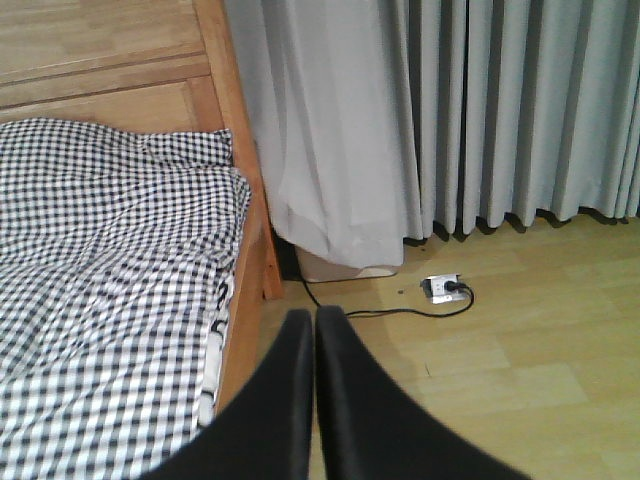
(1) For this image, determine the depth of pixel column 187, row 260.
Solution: 0.87 metres
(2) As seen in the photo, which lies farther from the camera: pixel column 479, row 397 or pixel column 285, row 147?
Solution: Pixel column 285, row 147
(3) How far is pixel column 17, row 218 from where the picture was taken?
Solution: 1.11 metres
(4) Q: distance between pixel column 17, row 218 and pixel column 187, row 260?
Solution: 0.51 metres
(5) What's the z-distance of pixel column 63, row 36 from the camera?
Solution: 1.24 metres
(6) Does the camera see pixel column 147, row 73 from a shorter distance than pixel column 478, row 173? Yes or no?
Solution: Yes
